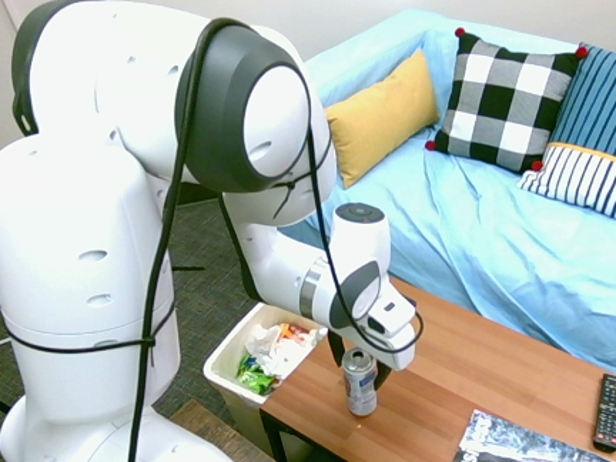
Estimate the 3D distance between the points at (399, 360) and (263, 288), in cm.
24.3
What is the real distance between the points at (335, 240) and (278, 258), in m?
0.079
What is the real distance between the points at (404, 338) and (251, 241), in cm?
28.7
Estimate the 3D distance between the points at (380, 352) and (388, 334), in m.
0.074
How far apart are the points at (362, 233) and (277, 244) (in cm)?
11.5
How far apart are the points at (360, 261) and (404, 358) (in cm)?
20.2
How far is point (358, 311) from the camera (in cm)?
74.7
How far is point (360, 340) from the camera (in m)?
0.916
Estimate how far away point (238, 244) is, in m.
0.706
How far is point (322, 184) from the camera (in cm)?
54.2
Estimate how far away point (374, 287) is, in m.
0.759
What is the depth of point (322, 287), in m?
0.721
